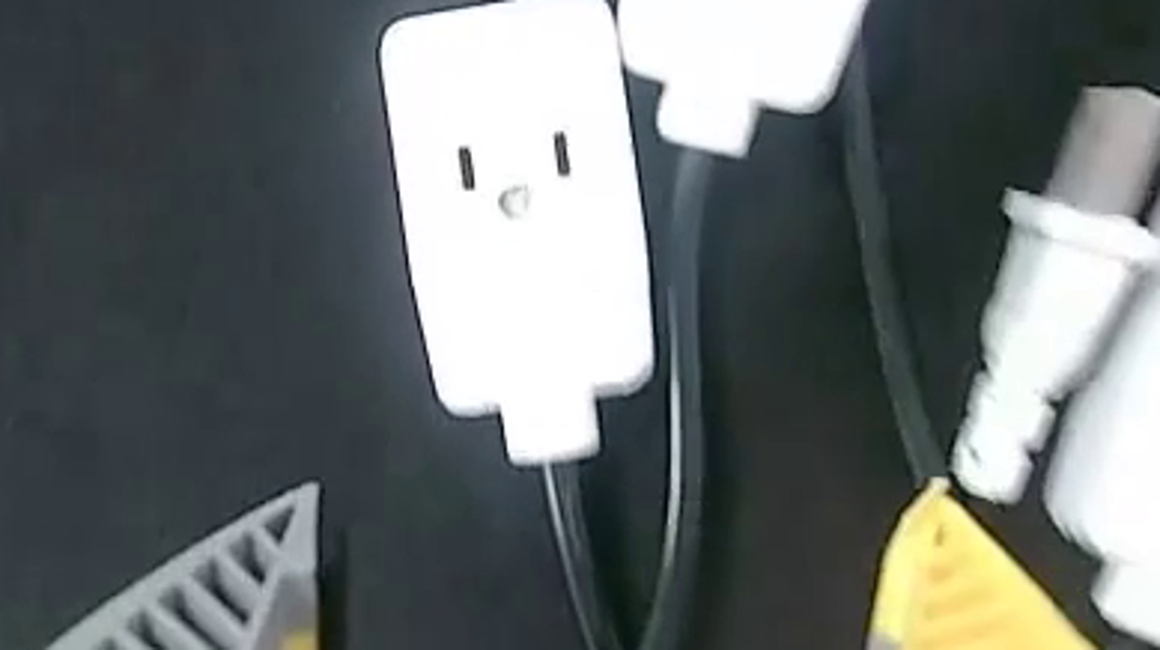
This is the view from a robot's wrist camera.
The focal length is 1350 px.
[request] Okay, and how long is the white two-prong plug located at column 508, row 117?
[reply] 58 millimetres.
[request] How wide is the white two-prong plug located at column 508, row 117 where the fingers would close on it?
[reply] 30 millimetres.
